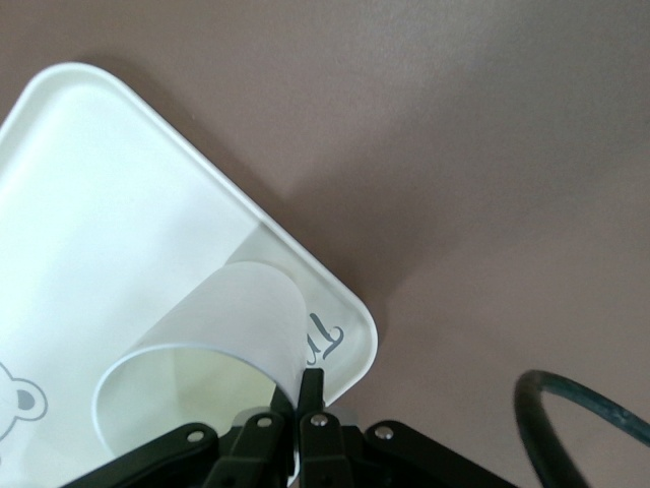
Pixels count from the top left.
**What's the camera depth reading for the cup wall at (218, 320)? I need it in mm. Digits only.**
137

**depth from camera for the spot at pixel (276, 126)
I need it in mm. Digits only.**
196

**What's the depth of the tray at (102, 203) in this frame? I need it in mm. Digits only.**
207

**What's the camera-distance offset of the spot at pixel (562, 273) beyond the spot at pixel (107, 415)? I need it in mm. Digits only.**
71

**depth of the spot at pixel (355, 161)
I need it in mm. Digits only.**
198

